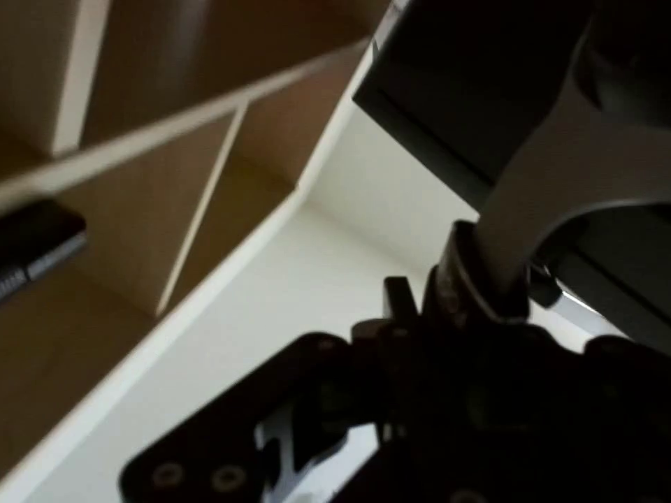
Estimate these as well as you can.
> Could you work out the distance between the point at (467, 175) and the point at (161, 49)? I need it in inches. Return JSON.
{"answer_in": 16.2}
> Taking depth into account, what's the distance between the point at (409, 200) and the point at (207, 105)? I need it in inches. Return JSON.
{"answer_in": 116.7}
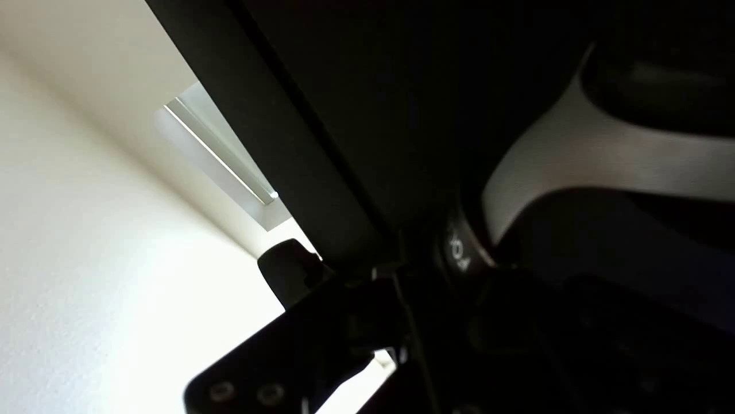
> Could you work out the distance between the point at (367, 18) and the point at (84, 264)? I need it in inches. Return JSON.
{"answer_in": 90.5}
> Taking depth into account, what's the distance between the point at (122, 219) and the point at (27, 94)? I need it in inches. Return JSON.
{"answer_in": 31.4}
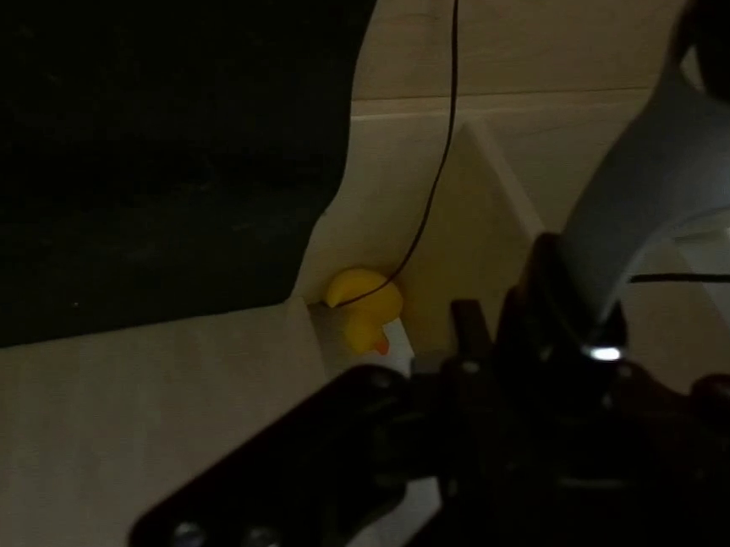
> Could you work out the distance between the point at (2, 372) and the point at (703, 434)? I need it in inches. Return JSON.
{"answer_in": 21.3}
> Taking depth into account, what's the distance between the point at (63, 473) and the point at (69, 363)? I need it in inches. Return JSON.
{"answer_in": 3.5}
